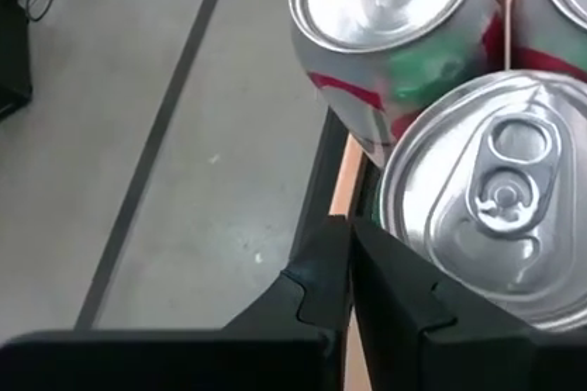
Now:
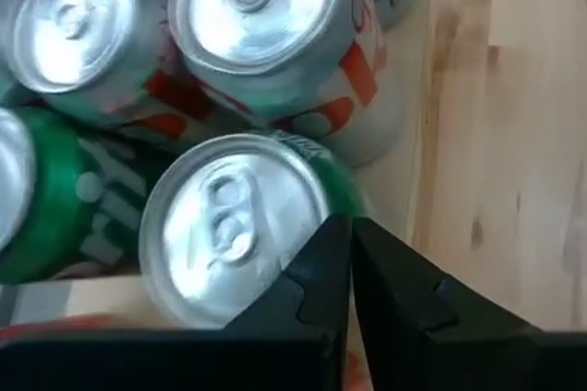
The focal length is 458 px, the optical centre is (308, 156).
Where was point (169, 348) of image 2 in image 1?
on the gripper
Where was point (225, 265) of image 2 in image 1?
moved
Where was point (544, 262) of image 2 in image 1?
out of view
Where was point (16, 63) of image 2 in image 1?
[568, 11]
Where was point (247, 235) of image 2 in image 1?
moved
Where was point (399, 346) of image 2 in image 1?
on the gripper
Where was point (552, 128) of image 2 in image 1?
out of view
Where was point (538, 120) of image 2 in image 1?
out of view
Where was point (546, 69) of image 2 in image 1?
out of view
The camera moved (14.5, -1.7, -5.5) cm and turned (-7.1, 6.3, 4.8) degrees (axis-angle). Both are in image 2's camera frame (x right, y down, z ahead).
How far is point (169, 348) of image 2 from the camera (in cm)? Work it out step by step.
Same point in image 1: it moves with the camera, so can't triangulate
Depth ≈ 3.4 cm
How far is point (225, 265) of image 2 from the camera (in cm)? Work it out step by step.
Same point in image 1: it moved, so can't triangulate
Depth ≈ 11.2 cm
